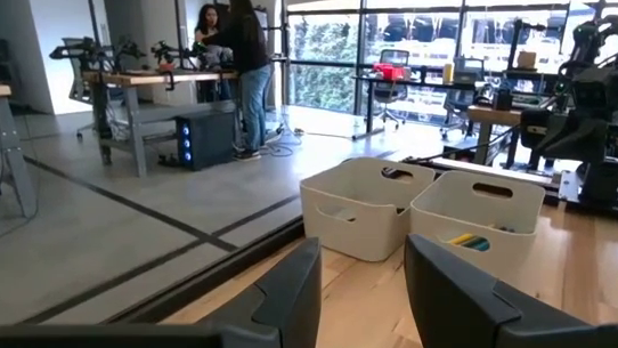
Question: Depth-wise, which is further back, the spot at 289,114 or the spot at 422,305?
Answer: spot at 289,114

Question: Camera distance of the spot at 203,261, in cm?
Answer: 205.5

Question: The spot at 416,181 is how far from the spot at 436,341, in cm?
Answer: 52.7

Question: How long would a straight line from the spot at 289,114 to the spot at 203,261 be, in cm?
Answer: 362.4

